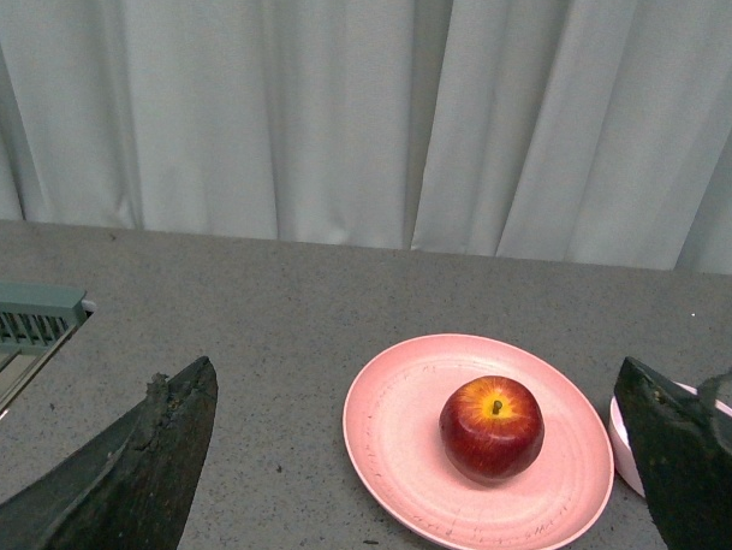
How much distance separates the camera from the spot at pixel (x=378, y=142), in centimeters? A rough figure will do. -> 64 cm
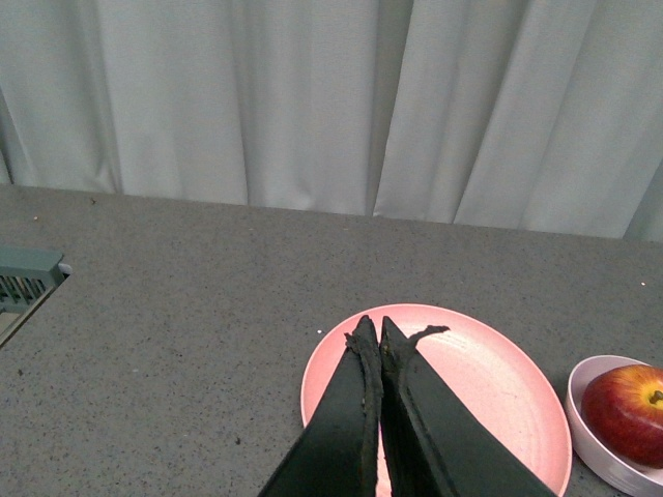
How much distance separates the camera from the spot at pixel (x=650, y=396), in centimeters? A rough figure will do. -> 32 cm
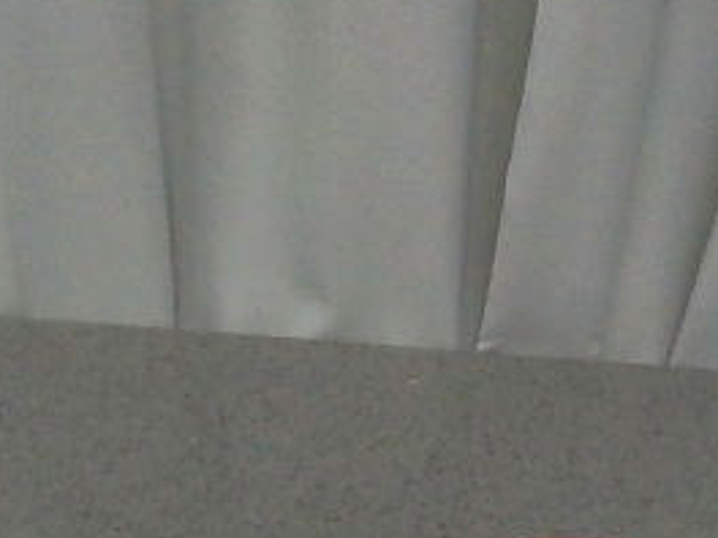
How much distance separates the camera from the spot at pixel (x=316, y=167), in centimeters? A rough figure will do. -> 68 cm
